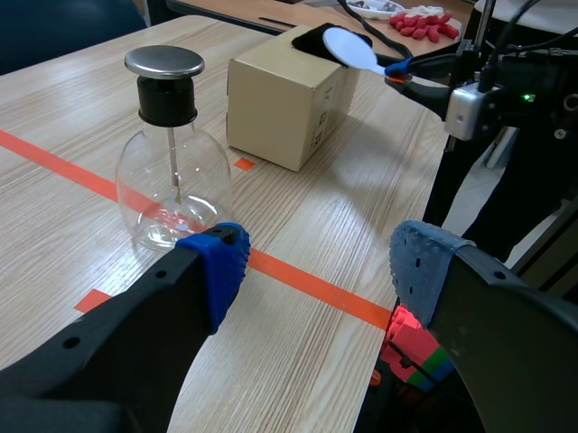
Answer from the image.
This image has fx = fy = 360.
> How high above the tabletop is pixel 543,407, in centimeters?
It's 17.7 centimetres up.
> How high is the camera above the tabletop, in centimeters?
The camera is at 25.0 centimetres.
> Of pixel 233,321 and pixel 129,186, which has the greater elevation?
Pixel 129,186 is higher.
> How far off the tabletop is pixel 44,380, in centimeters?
Its height is 18.3 centimetres.
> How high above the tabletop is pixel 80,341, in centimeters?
It's 17.9 centimetres up.
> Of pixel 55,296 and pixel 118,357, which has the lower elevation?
It's pixel 55,296.
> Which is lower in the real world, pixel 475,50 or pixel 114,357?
It's pixel 475,50.
